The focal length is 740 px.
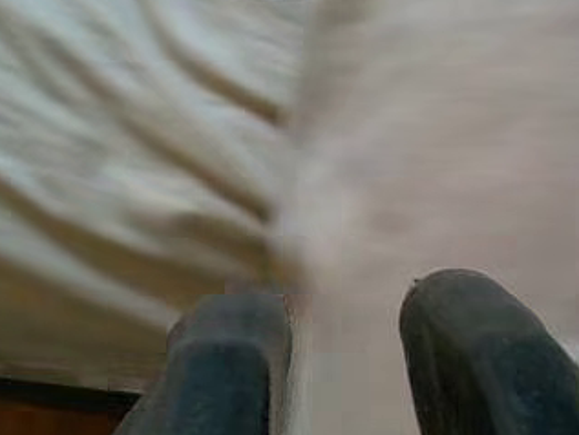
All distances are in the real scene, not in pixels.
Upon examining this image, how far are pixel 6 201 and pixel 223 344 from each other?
22.2 centimetres

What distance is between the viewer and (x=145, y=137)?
258 mm

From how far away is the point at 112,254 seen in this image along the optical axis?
27.1 cm

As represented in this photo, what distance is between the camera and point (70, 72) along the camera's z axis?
26.5 centimetres

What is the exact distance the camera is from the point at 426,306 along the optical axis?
0.287ft

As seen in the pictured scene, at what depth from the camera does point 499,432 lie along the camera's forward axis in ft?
0.207

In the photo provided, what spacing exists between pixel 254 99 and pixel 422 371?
17.8 centimetres

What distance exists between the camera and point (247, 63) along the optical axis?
10.07 inches

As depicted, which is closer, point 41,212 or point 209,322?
point 209,322

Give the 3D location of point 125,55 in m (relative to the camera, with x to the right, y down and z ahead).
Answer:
(-0.057, -0.056, 0.262)

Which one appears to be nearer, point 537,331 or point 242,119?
point 537,331

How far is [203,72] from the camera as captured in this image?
0.257 m

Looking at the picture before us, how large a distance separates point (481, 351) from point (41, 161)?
0.225 metres

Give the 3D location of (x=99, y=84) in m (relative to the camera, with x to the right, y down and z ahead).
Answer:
(-0.066, -0.046, 0.263)

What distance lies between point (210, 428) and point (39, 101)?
9.01 inches

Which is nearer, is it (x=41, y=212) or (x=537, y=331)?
(x=537, y=331)

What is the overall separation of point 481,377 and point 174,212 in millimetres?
199

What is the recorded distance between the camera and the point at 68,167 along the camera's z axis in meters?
0.264

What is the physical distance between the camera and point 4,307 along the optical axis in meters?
0.298

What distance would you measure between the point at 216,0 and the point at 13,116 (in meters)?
0.083

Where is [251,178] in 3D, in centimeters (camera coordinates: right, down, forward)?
(-1.3, -1.3, 25.0)
